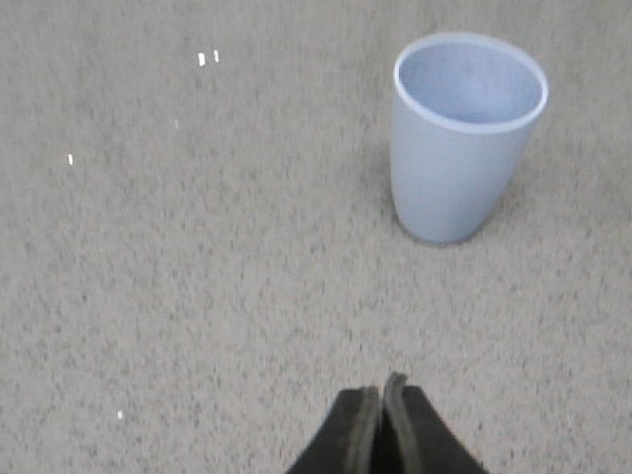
> How far should the jaws open to grab the cup at (472, 93)?
Approximately 6.9 cm.
> Longest visible extent of the cup at (472, 93)?
Approximately 11.5 cm.
> How far is the cup at (472, 93) from where the picture was taken?
Approximately 36.8 cm.
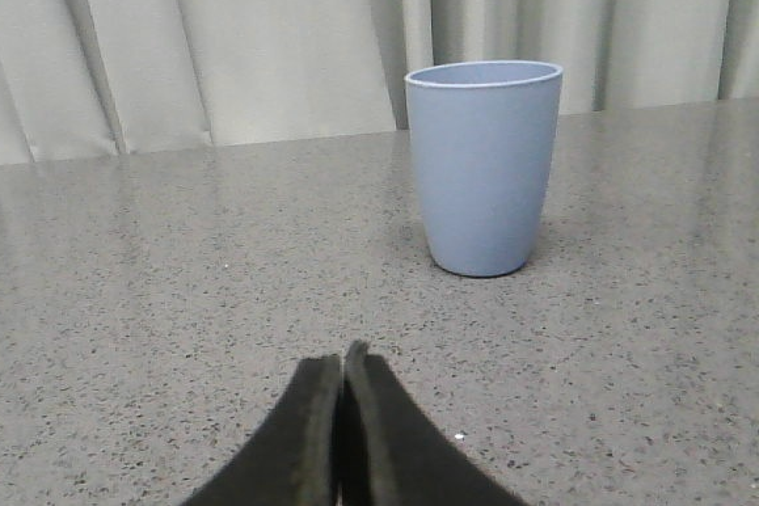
> How far is the cup at (484, 117) from where the picture was taken?
Approximately 30.1 cm.
